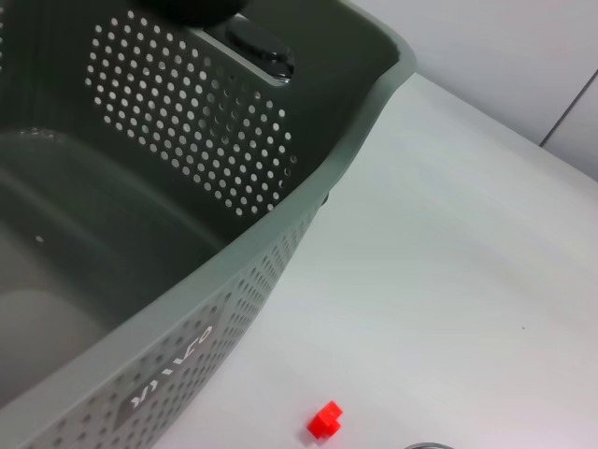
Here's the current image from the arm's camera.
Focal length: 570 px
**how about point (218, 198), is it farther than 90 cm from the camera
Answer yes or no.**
no

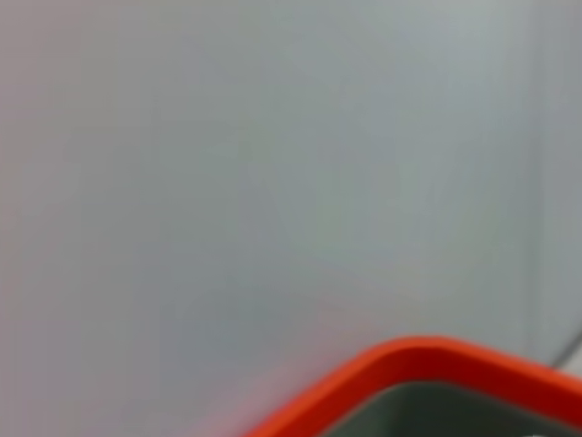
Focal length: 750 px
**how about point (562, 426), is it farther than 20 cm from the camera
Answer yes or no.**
yes

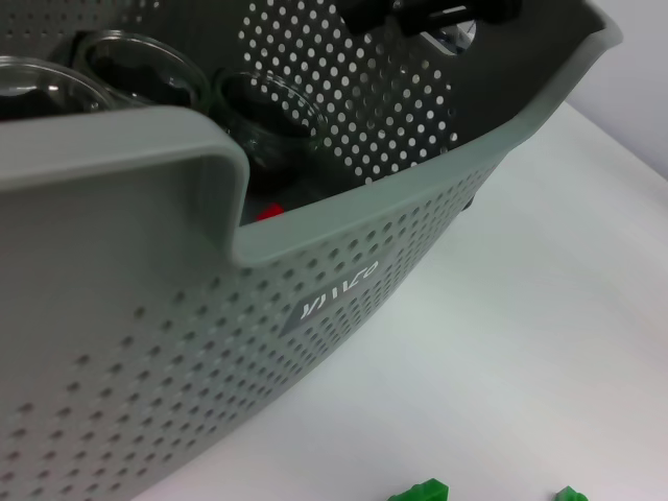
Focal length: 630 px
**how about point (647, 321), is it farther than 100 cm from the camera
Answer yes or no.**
no

